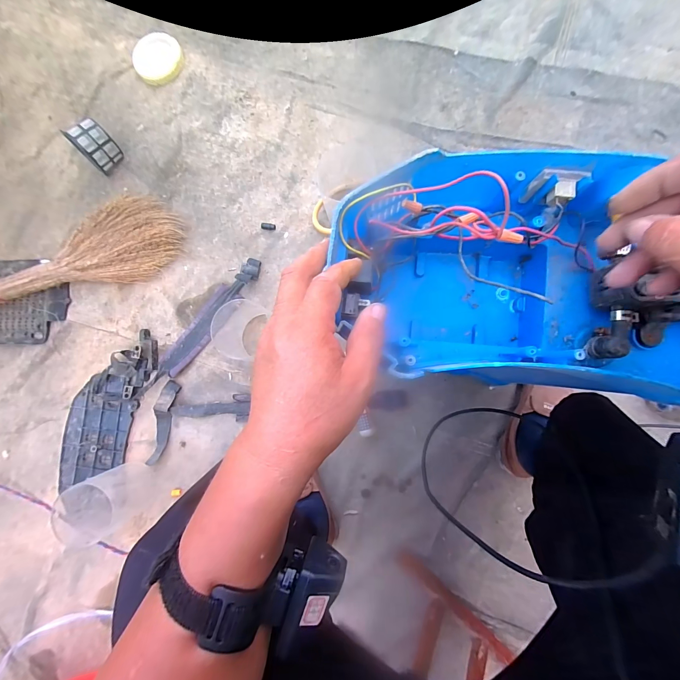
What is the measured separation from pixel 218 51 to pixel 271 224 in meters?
0.494

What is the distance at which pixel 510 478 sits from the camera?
0.640 meters

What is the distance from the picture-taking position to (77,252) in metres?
0.737

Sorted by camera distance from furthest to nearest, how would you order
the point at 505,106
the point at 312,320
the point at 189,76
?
the point at 189,76 → the point at 505,106 → the point at 312,320

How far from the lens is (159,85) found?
802 millimetres

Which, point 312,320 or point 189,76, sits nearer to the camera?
point 312,320

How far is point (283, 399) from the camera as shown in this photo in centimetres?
18.4

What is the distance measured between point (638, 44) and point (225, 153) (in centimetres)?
97.9

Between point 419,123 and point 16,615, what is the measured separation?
1.533 m

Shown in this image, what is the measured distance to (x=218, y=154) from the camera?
0.772m

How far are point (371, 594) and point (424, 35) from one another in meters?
1.276

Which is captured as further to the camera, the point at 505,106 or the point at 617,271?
the point at 505,106

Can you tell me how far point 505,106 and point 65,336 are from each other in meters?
1.199

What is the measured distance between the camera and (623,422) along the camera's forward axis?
1.142 ft

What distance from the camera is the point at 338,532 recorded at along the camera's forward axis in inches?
26.01

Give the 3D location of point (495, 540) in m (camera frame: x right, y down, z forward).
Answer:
(0.317, 0.408, 0.627)

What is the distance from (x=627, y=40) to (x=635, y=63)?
6.1 cm

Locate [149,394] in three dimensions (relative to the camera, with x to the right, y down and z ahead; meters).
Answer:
(-0.460, 0.132, 0.745)

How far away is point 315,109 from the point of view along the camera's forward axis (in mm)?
766

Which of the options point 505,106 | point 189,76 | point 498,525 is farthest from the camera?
point 189,76

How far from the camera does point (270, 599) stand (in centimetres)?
20.5

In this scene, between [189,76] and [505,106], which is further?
[189,76]

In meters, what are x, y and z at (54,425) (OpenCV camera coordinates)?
(-0.706, 0.213, 0.764)
